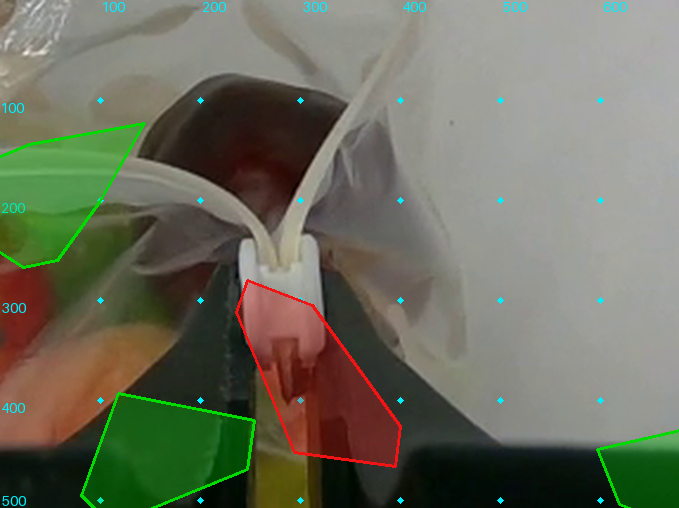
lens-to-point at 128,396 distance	3.7 in
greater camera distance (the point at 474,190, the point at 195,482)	The point at 474,190
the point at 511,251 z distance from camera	14.9 in
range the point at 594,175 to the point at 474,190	2.1 in
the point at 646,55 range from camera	16.8 in
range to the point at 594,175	15.6 in
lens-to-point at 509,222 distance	15.1 in
